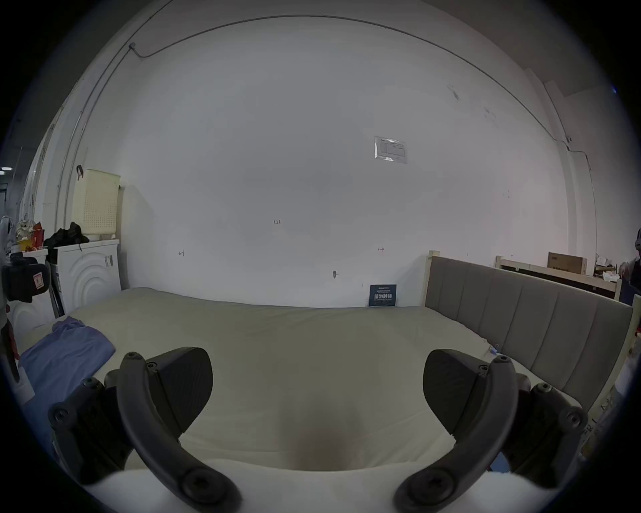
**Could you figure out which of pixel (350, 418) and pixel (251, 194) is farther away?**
Looks like pixel (251, 194).

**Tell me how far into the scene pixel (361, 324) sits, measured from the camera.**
About 81.3 cm.

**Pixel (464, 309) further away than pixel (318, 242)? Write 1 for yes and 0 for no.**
0

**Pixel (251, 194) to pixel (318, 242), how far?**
Estimated: 47.5 cm.

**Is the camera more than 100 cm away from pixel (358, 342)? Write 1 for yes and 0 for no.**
0

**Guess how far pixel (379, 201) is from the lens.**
Pixel (379, 201) sits about 105.7 cm away.

